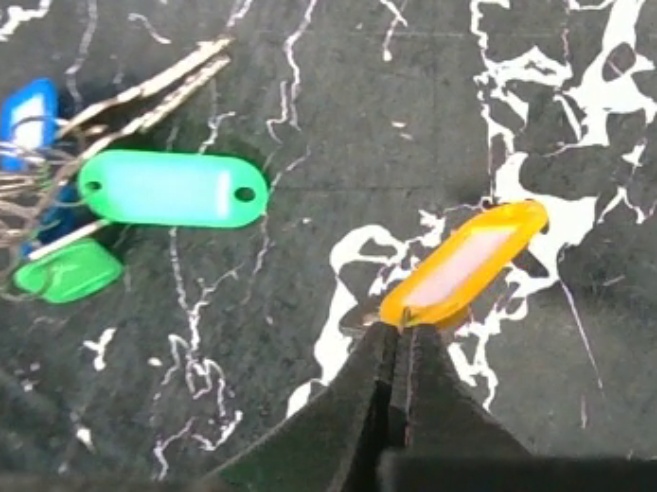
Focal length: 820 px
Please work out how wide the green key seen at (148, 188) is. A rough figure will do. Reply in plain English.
The green key seen at (148, 188) has a width of 2 cm.
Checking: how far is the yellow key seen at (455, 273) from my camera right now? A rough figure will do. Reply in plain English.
In camera coordinates, the yellow key seen at (455, 273) has a depth of 16 cm.
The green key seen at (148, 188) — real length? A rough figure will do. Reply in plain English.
Based on the photo, the length of the green key seen at (148, 188) is estimated at 5 cm.
